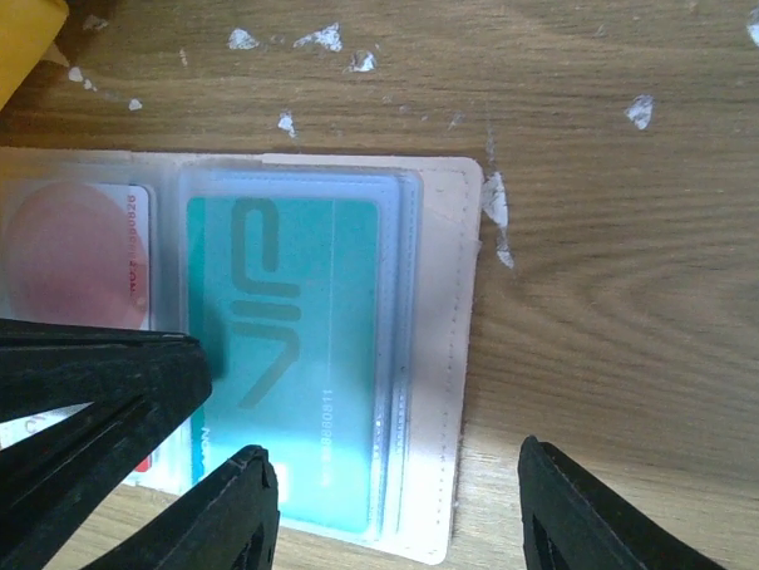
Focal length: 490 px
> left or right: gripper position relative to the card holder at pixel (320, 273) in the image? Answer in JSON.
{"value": "right"}
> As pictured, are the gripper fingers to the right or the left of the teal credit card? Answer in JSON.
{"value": "right"}
